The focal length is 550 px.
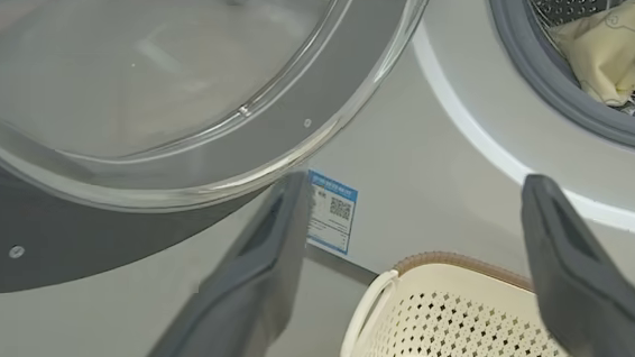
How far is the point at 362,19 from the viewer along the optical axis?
34.3 centimetres

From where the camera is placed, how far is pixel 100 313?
66.0 cm

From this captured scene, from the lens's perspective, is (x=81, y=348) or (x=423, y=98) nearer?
(x=423, y=98)

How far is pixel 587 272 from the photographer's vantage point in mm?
72

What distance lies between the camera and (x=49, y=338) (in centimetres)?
63.4

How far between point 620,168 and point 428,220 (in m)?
0.208

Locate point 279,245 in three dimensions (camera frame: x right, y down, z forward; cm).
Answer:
(-0.6, 1.0, 9.0)

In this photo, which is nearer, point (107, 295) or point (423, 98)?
point (423, 98)

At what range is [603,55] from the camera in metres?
0.445

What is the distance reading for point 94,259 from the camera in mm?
370

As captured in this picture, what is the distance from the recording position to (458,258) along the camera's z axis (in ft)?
1.810

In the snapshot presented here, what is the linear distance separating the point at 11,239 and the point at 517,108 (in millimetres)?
389

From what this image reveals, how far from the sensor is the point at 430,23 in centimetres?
47.8

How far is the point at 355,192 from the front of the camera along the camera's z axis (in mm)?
630

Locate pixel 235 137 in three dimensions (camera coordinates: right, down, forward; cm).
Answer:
(-4.8, -2.5, 34.0)

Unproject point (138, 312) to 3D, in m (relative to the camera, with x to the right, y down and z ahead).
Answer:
(-0.192, 0.145, 0.664)

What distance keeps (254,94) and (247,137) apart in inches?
1.42

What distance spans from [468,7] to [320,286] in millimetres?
394

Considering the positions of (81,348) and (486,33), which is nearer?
(486,33)

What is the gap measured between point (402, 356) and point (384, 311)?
107 millimetres

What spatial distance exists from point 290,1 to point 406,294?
33.7cm
